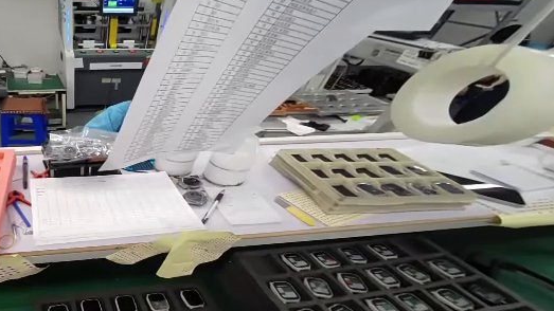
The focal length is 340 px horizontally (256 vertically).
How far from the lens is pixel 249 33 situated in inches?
12.45

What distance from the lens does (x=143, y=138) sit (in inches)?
11.39

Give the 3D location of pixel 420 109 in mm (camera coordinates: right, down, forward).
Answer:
(140, -65, 525)

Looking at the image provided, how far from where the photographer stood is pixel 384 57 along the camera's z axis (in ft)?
5.063

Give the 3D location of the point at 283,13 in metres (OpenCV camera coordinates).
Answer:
(0.000, -0.147, 0.322)

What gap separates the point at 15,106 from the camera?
1.927 meters

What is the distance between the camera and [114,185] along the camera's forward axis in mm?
641

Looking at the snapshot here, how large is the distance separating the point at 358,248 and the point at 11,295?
742 mm

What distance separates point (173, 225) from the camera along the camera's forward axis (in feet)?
1.927

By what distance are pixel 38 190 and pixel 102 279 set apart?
11.52 inches

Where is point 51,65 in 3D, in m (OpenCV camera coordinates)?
(-1.806, -1.124, 2.628)

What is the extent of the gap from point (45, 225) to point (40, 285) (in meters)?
0.220

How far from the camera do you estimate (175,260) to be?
60.4 centimetres

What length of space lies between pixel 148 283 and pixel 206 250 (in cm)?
18.9

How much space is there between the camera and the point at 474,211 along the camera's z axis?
0.984 meters

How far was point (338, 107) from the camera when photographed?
1731 millimetres
